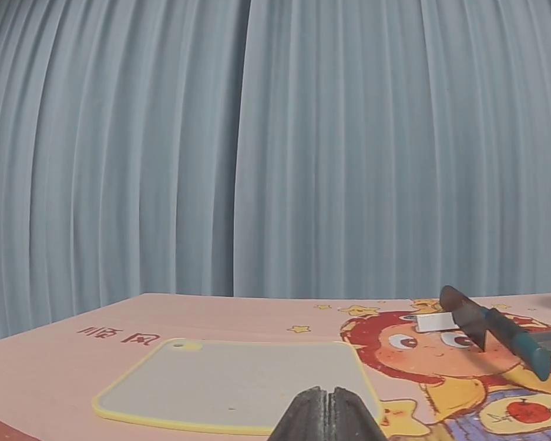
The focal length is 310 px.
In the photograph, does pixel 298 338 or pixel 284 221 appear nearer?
pixel 298 338

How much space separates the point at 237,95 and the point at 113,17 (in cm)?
97.7

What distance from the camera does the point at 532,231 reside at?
1.028m

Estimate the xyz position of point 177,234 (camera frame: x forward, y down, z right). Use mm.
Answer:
(1256, 54, -408)

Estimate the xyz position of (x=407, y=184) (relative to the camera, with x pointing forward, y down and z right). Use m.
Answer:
(1.126, -0.148, 0.515)

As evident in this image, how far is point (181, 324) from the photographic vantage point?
1.587 feet

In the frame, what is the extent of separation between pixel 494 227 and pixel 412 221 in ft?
1.178

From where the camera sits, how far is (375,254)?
1.135 m

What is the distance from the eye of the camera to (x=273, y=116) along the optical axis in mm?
1252

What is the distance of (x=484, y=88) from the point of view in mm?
1081

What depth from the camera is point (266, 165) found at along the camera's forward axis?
48.79 inches

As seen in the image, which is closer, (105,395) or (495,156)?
(105,395)

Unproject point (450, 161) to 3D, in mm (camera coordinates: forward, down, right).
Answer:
(1100, -249, 698)

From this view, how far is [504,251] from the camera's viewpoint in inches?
42.32

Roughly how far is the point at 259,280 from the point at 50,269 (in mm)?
1136

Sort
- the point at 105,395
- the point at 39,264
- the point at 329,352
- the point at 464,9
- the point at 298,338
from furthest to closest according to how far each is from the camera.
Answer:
the point at 39,264, the point at 464,9, the point at 298,338, the point at 329,352, the point at 105,395

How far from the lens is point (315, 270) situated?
47.57 inches

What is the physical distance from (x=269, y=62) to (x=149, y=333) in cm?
119.1

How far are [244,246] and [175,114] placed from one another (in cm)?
64.5

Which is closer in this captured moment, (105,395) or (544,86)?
(105,395)

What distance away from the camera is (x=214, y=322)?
1.652 feet

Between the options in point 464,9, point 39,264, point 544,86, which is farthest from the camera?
point 39,264

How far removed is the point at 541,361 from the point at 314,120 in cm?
117.3
